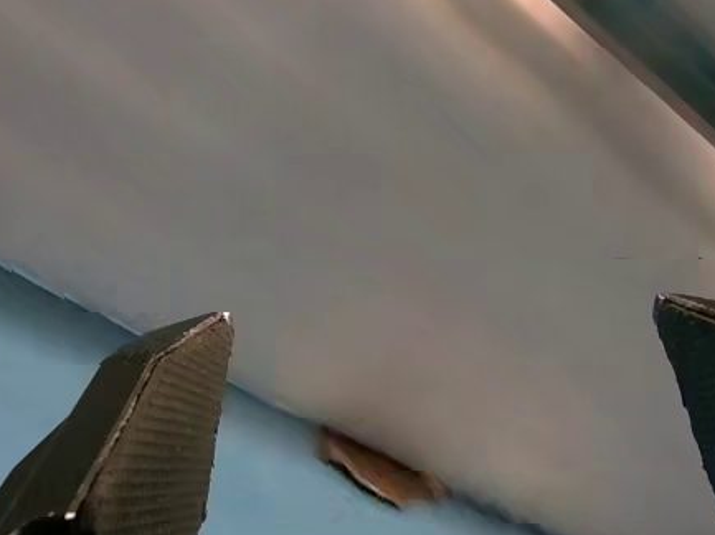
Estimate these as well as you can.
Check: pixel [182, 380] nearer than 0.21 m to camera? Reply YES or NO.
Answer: YES
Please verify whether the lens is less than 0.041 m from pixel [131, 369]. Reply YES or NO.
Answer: NO
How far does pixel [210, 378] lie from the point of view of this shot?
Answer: 0.100 m
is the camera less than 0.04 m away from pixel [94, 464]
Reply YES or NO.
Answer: NO
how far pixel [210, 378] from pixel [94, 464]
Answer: 0.034 m
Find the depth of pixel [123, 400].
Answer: 0.074 m
